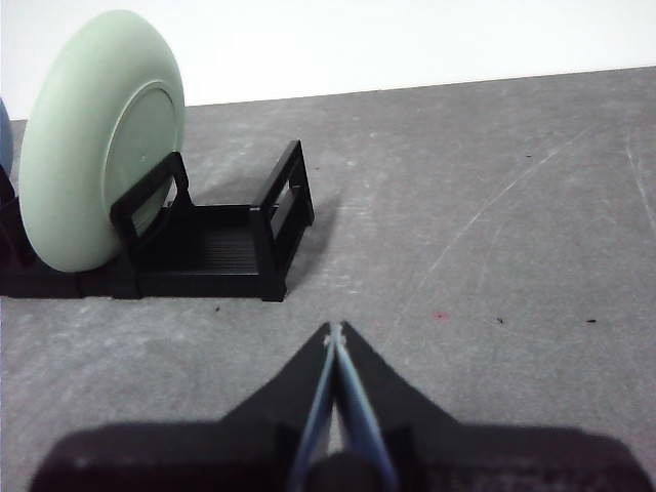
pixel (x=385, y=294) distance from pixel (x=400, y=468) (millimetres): 266
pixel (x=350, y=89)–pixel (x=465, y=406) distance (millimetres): 617
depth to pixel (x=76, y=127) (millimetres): 269
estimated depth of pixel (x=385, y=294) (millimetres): 328
